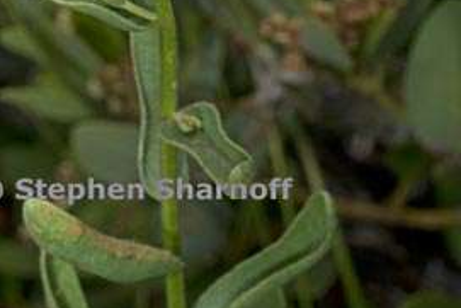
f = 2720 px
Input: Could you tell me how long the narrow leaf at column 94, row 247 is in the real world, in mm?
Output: 17
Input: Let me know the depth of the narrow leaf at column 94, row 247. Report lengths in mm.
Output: 286
